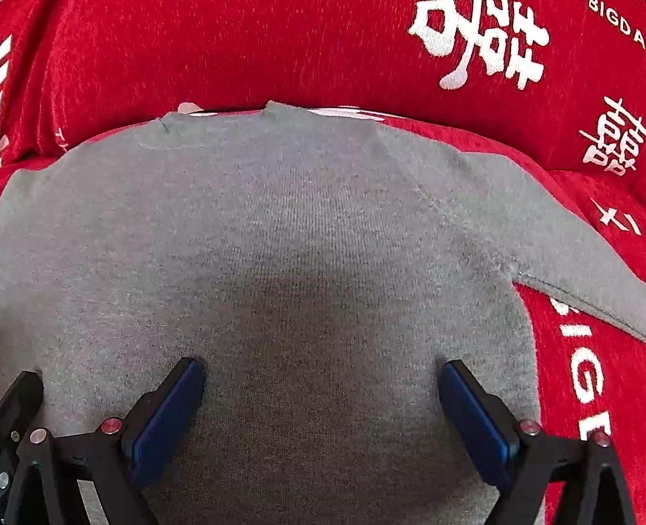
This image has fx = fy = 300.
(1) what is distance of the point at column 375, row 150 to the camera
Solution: 8.6 inches.
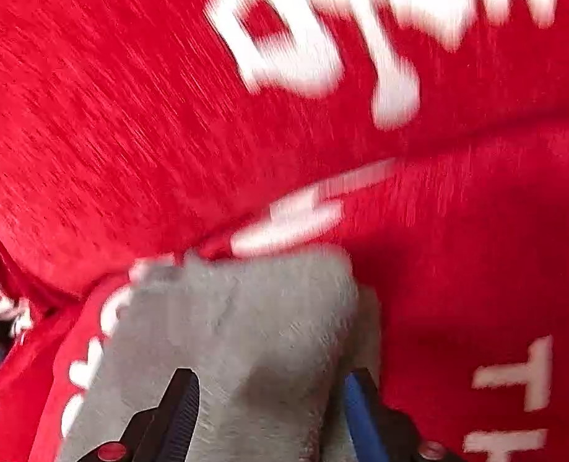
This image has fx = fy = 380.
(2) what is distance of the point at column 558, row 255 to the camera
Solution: 5.6 inches.
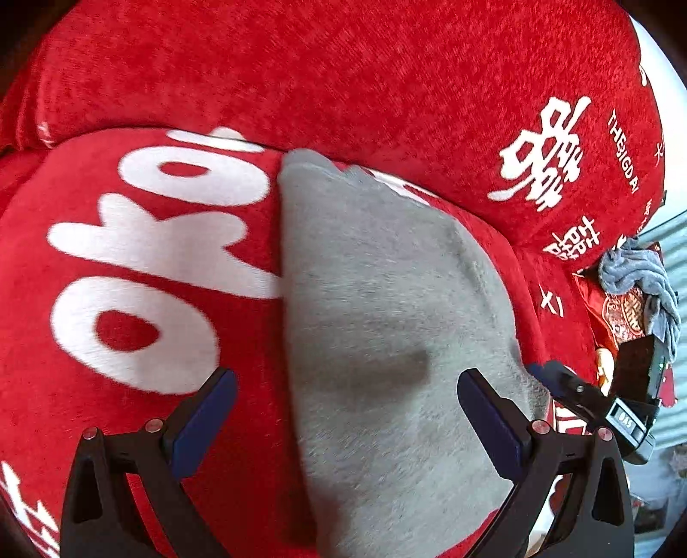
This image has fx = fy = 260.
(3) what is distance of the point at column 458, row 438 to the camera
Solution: 4.5 inches.
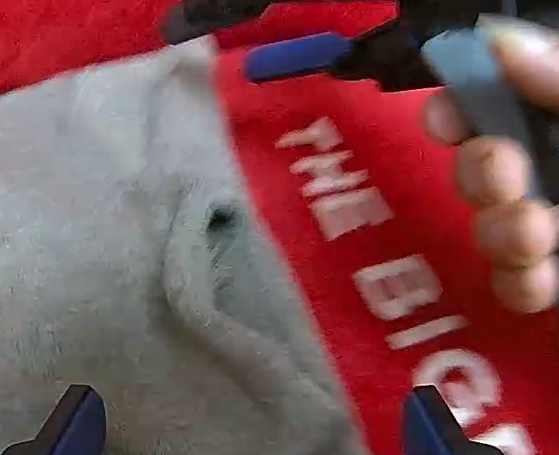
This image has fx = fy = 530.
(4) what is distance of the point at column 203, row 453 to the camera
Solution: 5.8 inches.
